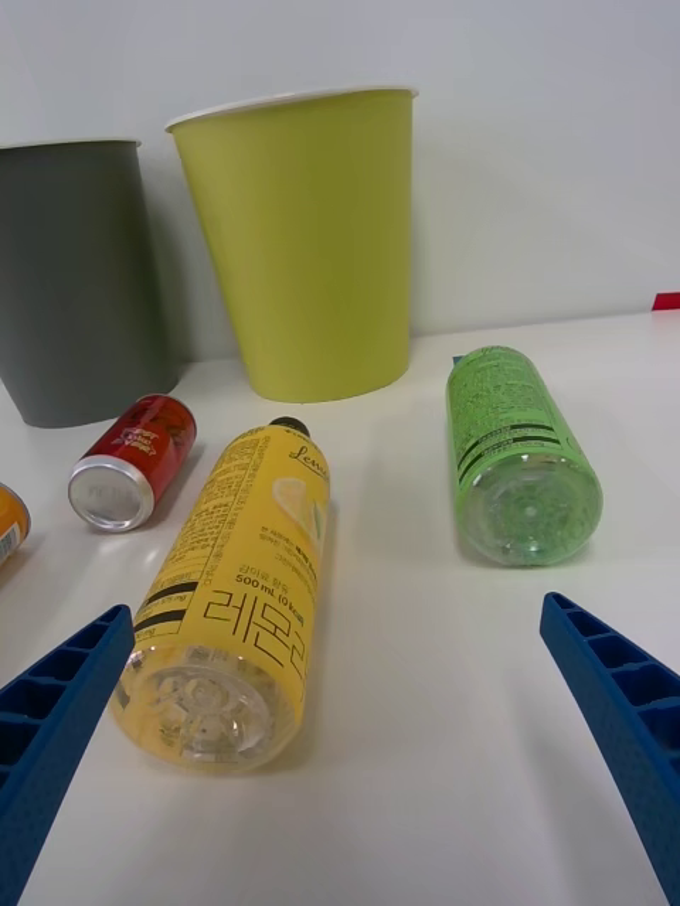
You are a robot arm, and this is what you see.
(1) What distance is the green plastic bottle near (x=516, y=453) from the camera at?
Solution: 23.8 cm
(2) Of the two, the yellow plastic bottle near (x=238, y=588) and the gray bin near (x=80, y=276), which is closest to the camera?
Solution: the yellow plastic bottle
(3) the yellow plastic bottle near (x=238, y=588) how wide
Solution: 5.9 cm
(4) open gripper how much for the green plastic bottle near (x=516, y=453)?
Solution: 6.1 cm
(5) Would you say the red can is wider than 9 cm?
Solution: no
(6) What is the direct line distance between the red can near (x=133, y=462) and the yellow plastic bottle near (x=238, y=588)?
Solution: 17.4 cm
